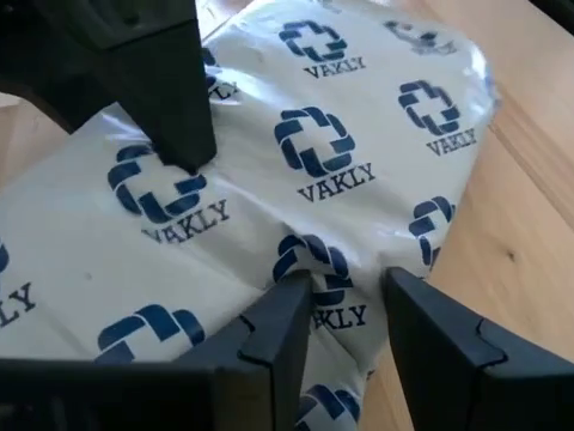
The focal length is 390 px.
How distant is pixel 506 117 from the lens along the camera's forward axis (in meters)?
0.189

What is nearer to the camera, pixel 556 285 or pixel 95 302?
pixel 95 302

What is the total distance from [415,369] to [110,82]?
0.101 metres

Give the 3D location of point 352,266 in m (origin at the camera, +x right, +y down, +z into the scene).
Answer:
(0.017, 0.013, 0.102)

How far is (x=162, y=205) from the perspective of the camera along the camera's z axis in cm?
10.2

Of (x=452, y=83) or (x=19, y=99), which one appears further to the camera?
(x=19, y=99)

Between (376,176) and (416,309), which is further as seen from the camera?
(376,176)

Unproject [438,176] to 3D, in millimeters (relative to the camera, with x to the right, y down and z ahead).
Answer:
(48, -12, 122)

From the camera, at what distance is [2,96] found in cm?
23.6

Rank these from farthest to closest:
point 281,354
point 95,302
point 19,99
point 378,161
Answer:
point 19,99 > point 378,161 > point 95,302 > point 281,354

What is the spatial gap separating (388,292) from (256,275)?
3.4 cm

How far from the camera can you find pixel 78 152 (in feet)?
0.360

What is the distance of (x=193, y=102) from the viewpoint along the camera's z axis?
0.357 feet

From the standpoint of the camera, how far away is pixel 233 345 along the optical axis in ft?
0.210

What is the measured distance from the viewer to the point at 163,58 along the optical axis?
103mm

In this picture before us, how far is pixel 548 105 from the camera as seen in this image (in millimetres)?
192

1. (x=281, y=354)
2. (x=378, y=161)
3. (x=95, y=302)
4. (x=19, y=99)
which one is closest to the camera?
(x=281, y=354)

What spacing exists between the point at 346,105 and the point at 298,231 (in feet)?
0.161

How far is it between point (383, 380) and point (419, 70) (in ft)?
0.363

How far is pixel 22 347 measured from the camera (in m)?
0.088

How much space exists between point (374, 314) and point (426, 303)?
0.029 m

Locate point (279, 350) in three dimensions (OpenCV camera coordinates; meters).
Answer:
(-0.001, 0.022, 0.064)

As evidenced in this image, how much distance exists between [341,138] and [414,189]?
1.07 inches
